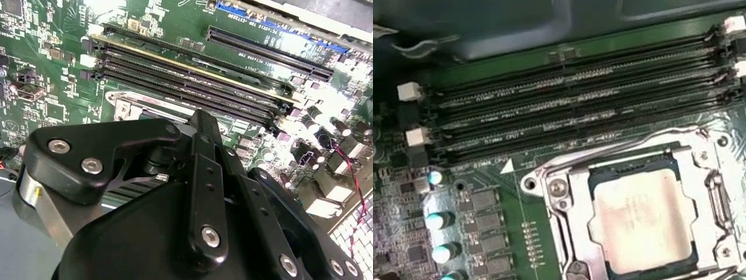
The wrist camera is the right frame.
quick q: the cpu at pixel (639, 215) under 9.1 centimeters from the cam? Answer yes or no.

No.

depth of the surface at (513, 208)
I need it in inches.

7.6 inches.

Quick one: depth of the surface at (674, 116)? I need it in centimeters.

19.3 centimeters.

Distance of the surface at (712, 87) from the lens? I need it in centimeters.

19.3 centimeters.

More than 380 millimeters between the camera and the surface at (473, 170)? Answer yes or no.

No.

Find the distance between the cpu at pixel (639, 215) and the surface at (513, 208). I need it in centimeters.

5.9 centimeters.

